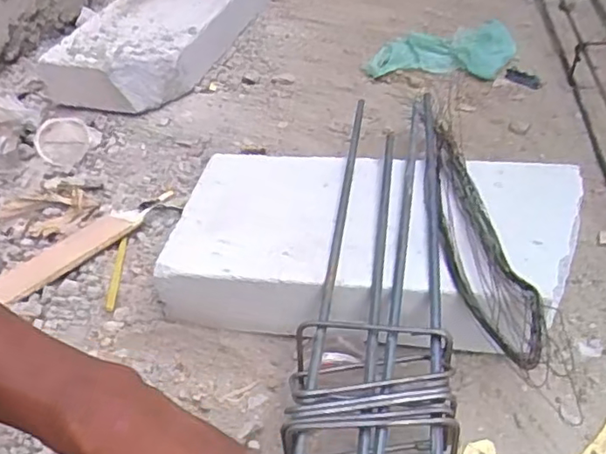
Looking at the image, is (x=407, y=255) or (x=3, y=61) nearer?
(x=407, y=255)

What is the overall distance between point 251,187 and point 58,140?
373 millimetres

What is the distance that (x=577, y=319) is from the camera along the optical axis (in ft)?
1.869

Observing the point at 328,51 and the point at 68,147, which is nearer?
the point at 68,147

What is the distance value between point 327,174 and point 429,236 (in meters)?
0.144

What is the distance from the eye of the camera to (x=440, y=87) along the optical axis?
0.863 metres

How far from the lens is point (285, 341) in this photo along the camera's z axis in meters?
0.581

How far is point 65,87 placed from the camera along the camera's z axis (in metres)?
0.919

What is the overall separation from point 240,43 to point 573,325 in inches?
26.79

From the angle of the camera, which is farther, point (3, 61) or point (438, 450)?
point (3, 61)

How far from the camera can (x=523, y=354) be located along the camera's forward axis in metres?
0.454

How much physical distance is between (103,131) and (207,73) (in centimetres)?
18.1

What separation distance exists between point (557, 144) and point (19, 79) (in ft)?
2.577

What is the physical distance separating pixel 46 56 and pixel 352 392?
714 mm

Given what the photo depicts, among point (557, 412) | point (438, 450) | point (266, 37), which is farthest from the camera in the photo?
point (266, 37)

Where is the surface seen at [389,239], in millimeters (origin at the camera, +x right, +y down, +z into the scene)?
(79, 11, 559)

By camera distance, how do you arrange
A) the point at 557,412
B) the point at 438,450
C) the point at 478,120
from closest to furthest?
the point at 438,450
the point at 557,412
the point at 478,120

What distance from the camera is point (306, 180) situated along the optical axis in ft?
2.103

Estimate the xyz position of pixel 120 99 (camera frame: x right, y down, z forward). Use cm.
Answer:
(-26.3, -18.5, 89.2)

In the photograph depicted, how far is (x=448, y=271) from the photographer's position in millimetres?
516

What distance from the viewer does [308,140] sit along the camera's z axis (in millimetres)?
814

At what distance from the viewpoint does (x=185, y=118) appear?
883mm

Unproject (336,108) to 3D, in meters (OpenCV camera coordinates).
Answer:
(0.046, -0.163, 0.850)
